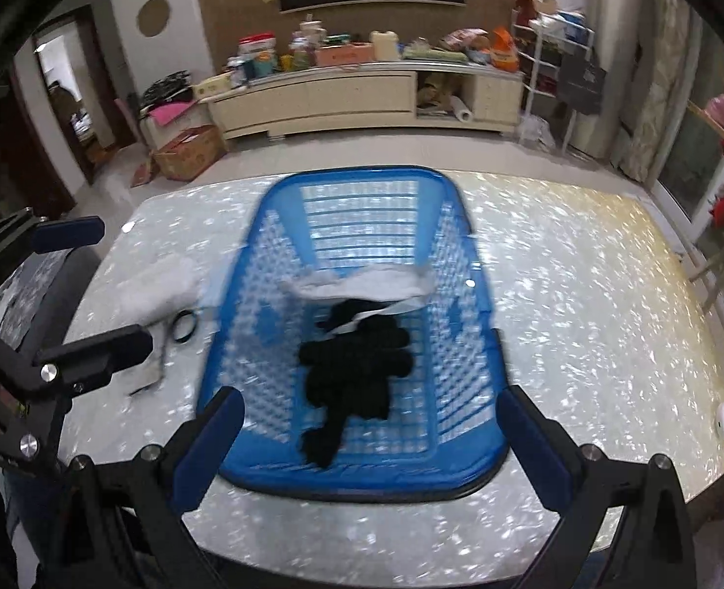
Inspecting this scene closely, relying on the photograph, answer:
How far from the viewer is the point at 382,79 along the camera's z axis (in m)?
1.227

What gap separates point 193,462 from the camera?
0.065 metres

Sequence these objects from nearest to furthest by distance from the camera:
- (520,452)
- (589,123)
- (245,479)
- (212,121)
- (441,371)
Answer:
(520,452) < (245,479) < (441,371) < (589,123) < (212,121)

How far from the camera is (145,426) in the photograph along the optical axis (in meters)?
0.268

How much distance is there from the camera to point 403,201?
29.2cm

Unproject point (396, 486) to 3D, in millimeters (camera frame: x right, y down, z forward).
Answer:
(16, 90, 120)

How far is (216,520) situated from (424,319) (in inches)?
12.17

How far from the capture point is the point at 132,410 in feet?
0.917

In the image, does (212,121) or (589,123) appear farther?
(212,121)

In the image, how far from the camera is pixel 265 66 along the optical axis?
3.875 feet

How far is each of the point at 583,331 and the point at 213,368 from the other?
0.383m

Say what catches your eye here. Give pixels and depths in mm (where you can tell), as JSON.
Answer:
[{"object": "black cloth", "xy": [355, 364], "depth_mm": 225}, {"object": "cardboard box", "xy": [188, 151], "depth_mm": 1309}, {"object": "folded white cloth", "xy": [156, 281], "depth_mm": 354}, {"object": "pearly white table", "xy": [585, 310], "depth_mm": 307}, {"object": "blue plastic laundry basket", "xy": [281, 242], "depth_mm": 283}, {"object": "black ring", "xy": [184, 326]}]

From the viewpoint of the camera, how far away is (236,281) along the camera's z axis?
20.9 centimetres

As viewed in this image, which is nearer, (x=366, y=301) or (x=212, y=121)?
(x=366, y=301)

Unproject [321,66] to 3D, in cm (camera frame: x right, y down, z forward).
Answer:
(-21.1, -113.4, 116.9)

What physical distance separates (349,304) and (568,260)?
1.066ft

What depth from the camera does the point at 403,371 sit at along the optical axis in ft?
0.782

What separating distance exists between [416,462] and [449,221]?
0.213m
